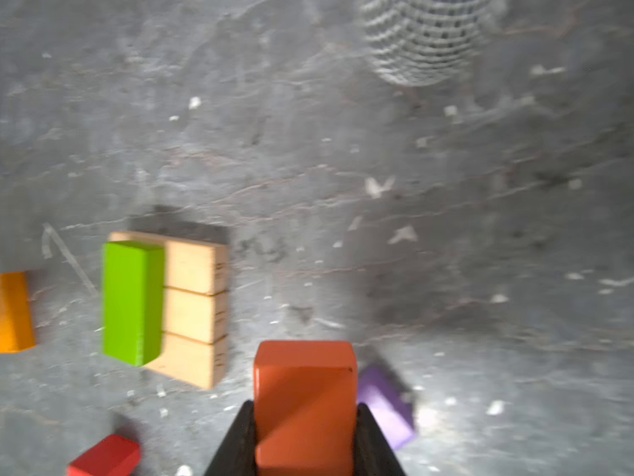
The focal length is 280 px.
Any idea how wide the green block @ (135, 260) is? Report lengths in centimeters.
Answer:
3.1 centimeters
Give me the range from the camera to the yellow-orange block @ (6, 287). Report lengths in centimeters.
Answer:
21.5 centimeters
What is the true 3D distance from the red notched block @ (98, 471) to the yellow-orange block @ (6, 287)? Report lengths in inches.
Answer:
5.9 inches
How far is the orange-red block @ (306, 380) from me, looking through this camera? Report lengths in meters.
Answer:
0.079 meters
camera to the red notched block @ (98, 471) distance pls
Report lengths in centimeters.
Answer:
17.7 centimeters
